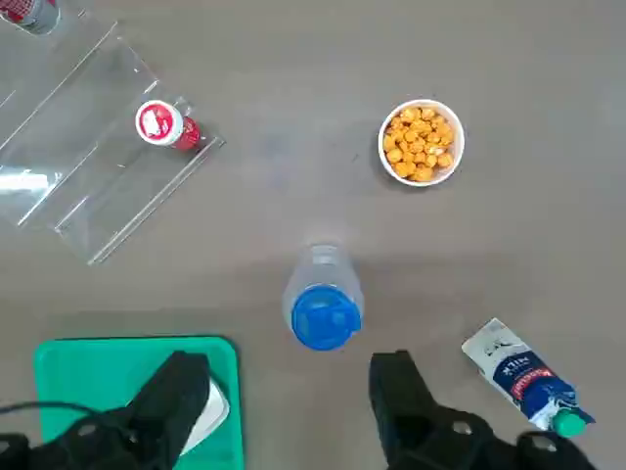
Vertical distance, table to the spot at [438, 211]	0.0 centimetres
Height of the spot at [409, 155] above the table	5.8 centimetres
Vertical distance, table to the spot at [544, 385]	18.5 centimetres
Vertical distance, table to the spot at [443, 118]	5.8 centimetres
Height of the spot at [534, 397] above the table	18.6 centimetres
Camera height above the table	59.6 centimetres
